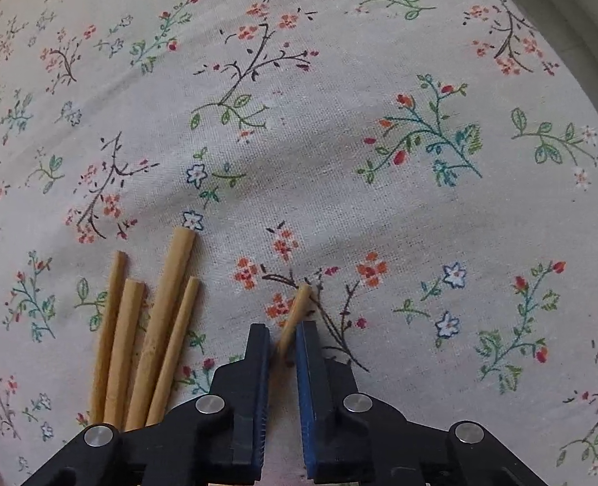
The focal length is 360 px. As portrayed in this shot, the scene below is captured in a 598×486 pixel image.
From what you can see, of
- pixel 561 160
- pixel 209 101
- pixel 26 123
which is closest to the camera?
pixel 561 160

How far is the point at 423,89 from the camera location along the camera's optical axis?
4.85 inches

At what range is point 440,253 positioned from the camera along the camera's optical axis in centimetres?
11.7

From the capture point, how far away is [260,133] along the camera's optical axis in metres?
0.131

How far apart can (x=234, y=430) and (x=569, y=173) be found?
0.463 ft

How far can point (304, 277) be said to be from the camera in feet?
0.408

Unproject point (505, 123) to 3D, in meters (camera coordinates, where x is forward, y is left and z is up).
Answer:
(0.117, -0.079, 0.045)

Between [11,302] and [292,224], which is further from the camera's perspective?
[11,302]

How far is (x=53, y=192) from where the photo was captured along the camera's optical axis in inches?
5.95

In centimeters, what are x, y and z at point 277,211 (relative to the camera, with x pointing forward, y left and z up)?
(12.8, 0.8, 1.1)

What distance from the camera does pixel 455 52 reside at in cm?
12.3

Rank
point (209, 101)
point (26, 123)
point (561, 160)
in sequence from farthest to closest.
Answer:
point (26, 123), point (209, 101), point (561, 160)

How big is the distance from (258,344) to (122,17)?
19.2 cm

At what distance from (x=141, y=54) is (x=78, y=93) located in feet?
0.143

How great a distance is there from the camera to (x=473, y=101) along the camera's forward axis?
0.393 feet

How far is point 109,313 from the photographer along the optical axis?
13.3 centimetres

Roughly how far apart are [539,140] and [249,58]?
0.405 feet

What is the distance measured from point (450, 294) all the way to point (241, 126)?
0.098m

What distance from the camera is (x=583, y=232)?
10.7 cm

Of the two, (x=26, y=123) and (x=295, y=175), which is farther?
(x=26, y=123)

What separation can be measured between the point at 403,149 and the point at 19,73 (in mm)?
250

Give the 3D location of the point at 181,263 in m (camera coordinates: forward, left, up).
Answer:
(0.129, 0.043, -0.008)

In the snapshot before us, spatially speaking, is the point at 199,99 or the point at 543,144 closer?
the point at 543,144
